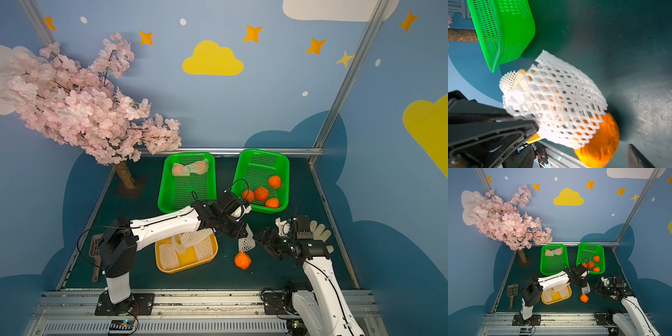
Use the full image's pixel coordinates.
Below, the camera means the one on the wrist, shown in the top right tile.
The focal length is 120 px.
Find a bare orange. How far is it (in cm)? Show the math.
Location: (600, 146)
Opposite edges: (584, 163), (617, 125)
Apparent size = √((617 - 584)² + (163 - 125)²) = 50 px
Physical size ≈ 6.7 cm
Depth = focal length × physical size / apparent size = 120 × 6.7 / 50 = 16.1 cm
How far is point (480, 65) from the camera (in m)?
0.699
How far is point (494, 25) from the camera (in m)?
0.441
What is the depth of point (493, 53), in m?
0.426
